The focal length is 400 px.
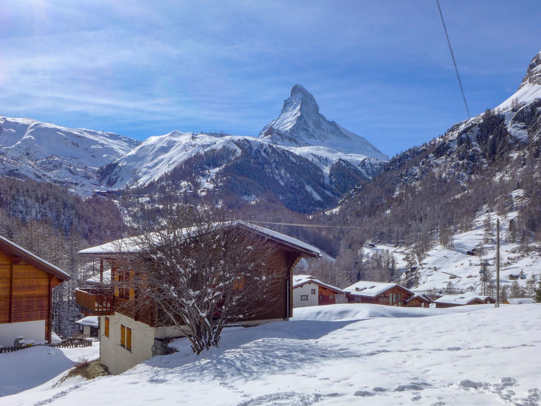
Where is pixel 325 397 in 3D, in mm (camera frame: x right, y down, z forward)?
(881, 3119, 6445)

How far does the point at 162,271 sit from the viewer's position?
1198cm

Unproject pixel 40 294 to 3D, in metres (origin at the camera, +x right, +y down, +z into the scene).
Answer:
(-10.00, 3.95, 17.42)

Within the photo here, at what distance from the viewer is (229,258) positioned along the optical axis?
41.1 feet

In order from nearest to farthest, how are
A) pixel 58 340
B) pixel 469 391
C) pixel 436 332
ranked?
1. pixel 469 391
2. pixel 436 332
3. pixel 58 340

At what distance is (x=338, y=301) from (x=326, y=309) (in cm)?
4931

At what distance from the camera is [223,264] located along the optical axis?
12.3 m

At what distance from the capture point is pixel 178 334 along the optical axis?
14359 mm

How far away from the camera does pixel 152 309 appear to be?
14.2m

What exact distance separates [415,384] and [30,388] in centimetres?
1436

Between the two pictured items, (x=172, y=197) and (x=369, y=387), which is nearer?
(x=369, y=387)

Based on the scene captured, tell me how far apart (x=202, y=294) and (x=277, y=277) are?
4.96 metres

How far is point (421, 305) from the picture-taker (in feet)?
223

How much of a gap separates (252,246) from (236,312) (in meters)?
2.99

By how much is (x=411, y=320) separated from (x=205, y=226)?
26.3ft

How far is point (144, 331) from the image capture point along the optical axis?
15.0 meters

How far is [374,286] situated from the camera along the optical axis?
213 ft

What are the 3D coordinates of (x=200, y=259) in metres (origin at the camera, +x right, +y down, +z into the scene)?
(-2.13, 1.70, 12.15)

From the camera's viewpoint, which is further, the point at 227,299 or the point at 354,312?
the point at 354,312

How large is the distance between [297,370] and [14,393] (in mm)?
11249

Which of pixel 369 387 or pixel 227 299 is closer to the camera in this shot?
pixel 369 387

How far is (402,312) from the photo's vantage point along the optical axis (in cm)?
1839

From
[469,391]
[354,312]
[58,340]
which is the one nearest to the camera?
[469,391]
